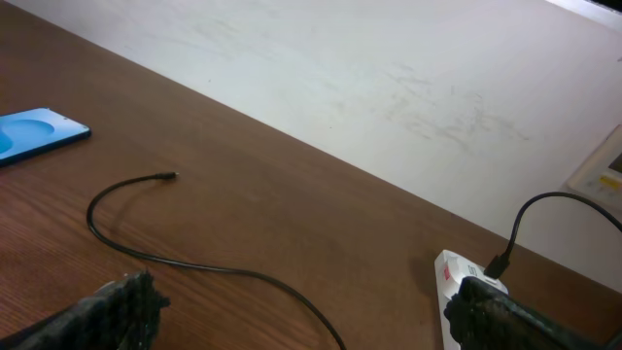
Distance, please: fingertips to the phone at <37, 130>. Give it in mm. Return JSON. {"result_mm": 421}
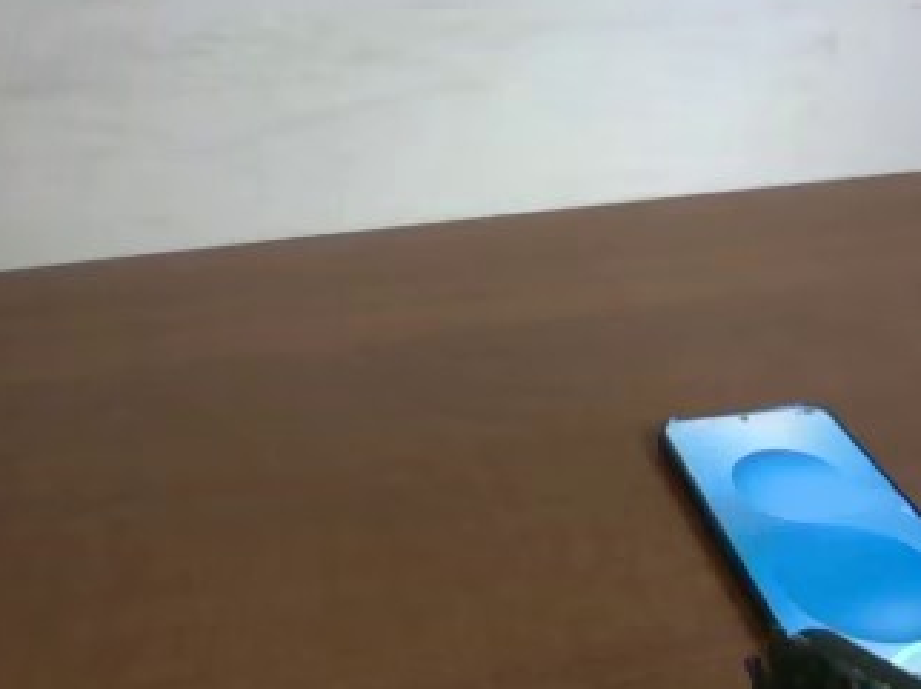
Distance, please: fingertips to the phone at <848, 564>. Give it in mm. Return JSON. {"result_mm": 295}
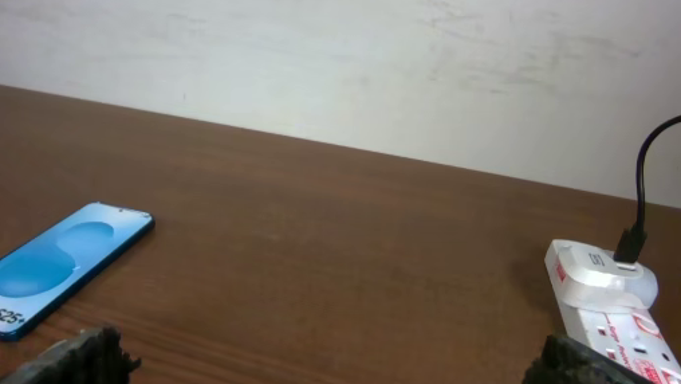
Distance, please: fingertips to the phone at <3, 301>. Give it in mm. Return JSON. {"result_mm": 318}
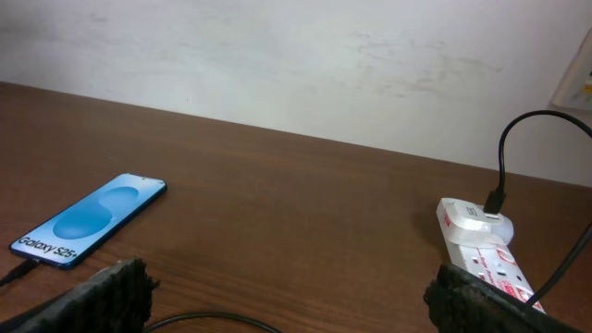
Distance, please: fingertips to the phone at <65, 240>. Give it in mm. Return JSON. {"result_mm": 318}
